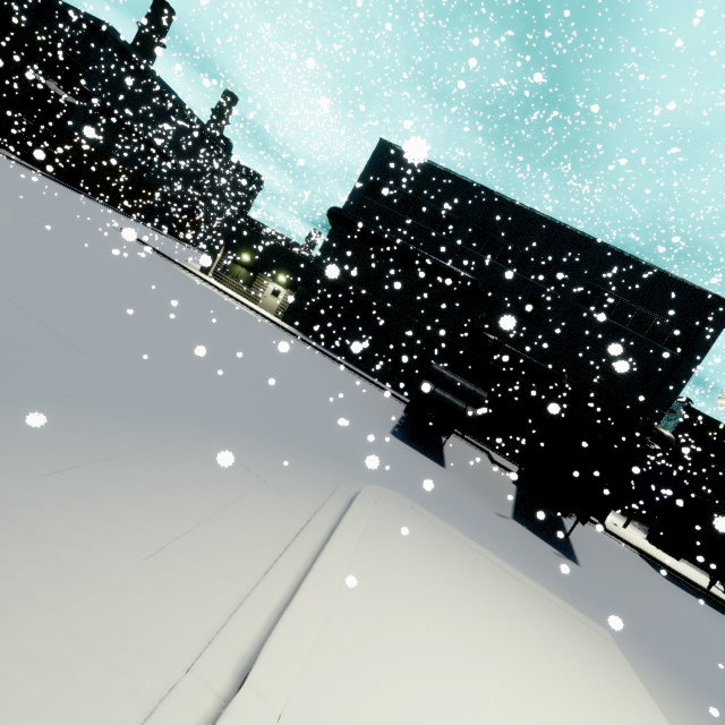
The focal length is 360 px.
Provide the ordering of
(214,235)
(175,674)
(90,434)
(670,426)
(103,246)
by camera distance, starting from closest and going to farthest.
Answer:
1. (175,674)
2. (90,434)
3. (103,246)
4. (670,426)
5. (214,235)

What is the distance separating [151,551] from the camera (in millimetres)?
3551

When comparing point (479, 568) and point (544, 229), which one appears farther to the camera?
point (544, 229)

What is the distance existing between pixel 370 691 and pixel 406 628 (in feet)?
3.39

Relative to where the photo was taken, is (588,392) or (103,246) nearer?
(103,246)

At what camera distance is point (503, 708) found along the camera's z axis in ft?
12.2

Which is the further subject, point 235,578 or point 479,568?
point 479,568

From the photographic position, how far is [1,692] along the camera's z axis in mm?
2139

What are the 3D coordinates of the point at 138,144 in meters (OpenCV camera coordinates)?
(-27.18, -26.49, 44.03)

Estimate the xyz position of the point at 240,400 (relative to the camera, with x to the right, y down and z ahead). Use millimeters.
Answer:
(-2871, 895, 8547)

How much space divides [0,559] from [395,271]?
24.9m

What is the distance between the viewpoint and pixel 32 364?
5379 mm

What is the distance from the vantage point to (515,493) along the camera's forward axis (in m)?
16.0

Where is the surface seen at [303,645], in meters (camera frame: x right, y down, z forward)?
(-0.51, 2.44, 3.13)

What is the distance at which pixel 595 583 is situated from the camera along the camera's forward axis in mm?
10141

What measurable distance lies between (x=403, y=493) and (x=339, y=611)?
16.8 feet

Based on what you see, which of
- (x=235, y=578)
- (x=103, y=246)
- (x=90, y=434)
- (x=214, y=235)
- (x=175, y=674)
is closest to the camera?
(x=175, y=674)

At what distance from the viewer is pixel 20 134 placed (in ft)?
125

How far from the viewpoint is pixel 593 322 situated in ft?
76.1

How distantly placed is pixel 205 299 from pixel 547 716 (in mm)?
19937

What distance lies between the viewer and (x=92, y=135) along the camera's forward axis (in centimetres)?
579

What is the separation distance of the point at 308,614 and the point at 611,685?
5.02m

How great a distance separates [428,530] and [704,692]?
6.78 metres
